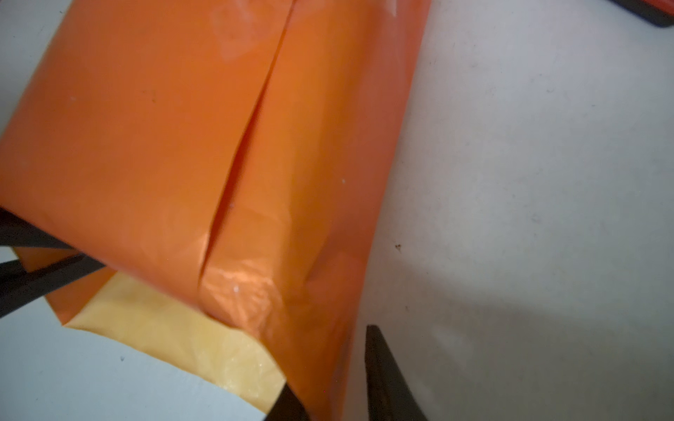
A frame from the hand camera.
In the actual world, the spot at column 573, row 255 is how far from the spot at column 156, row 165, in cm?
roughly 15.4 cm
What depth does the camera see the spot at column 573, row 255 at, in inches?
The camera is 3.9 in from the spot at column 573, row 255.
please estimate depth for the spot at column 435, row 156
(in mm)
Close to 123 mm.
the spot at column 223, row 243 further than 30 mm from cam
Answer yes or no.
yes
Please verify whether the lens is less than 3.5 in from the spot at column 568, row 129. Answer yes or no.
no
